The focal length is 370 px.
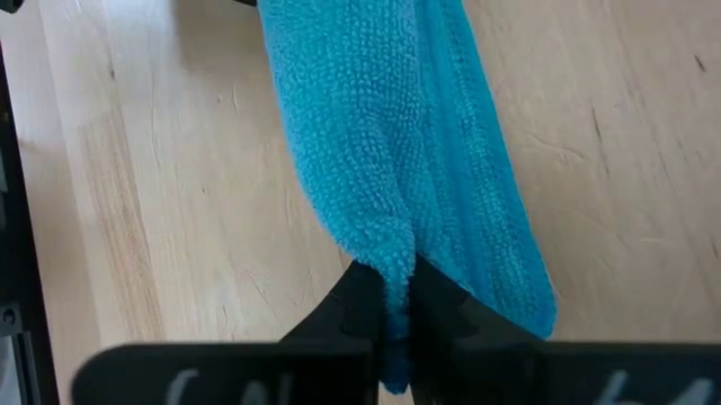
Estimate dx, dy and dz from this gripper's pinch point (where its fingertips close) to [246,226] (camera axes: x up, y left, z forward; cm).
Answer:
(0.9, 5.6, 3.6)

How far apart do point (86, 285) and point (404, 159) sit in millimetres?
179

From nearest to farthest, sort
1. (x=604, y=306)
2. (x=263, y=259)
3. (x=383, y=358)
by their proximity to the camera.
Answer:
(x=383, y=358), (x=604, y=306), (x=263, y=259)

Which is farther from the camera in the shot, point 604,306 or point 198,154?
point 198,154

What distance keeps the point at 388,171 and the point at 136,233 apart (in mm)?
133

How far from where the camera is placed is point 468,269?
0.341 feet

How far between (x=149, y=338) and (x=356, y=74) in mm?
156

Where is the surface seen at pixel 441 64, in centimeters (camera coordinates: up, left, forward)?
(4.3, -2.4, 11.1)

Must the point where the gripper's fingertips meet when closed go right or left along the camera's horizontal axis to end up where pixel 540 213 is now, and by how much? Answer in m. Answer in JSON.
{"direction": "right", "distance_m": 0.042}

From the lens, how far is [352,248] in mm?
88

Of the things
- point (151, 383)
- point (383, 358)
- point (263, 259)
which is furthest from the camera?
point (263, 259)

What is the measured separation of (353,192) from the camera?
0.299 ft

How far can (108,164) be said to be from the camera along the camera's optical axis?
170 millimetres

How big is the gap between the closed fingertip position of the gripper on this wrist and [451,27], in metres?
0.075

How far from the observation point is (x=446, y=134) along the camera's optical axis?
0.109 metres

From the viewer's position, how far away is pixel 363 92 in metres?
0.096

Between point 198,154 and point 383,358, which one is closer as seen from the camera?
point 383,358

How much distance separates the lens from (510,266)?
10.3 cm

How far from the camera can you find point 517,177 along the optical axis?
0.354ft

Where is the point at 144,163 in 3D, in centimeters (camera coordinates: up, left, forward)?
(1.8, 9.6, 16.1)

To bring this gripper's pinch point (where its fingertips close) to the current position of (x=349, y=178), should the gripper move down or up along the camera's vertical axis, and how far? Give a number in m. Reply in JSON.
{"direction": "up", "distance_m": 0.025}

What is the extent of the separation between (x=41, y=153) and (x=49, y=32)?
0.195 feet

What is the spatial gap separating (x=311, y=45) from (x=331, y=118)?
0.021 metres

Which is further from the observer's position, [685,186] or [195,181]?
[195,181]

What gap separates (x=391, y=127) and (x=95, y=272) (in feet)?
0.558

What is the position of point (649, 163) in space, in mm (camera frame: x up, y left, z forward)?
(11, -77, 98)

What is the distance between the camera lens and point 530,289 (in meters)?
0.103
